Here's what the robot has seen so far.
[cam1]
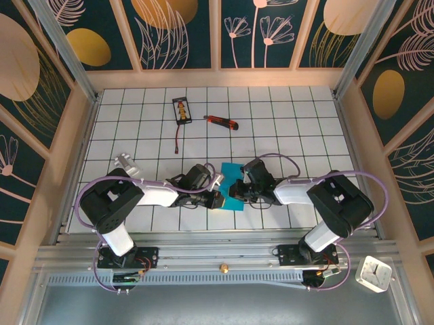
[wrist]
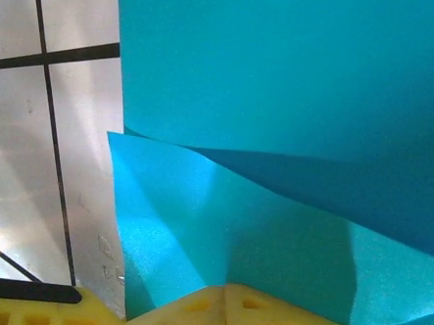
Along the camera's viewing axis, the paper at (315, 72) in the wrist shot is 69 mm out.
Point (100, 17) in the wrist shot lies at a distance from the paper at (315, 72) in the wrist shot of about 70 mm.
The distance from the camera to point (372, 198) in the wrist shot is 66 mm.
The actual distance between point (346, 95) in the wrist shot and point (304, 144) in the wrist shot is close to 12 mm.
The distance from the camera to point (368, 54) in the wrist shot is 62 mm.
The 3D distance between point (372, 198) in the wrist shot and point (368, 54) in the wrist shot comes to 24 mm.
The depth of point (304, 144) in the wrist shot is 73 mm.
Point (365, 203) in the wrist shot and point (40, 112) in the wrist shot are 125 mm apart.
